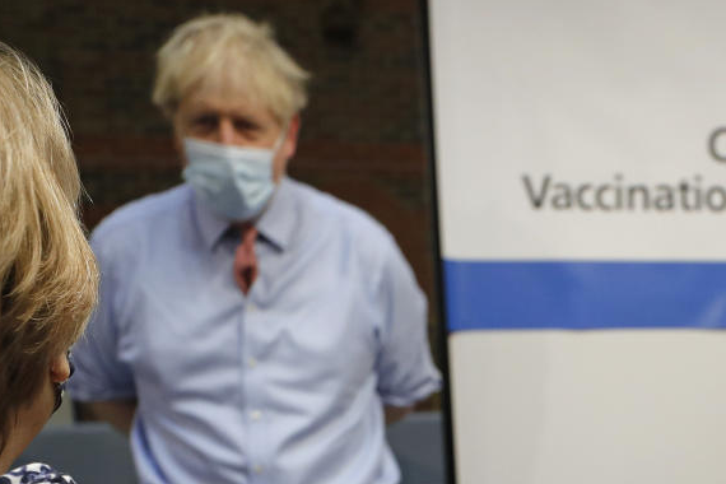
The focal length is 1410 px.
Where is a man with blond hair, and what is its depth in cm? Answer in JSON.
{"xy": [260, 320], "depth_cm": 230.9}
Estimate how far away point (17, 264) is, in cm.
122.0
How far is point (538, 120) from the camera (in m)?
2.256
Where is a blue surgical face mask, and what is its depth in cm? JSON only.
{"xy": [231, 177], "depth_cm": 225.5}
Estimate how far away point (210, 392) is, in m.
2.284
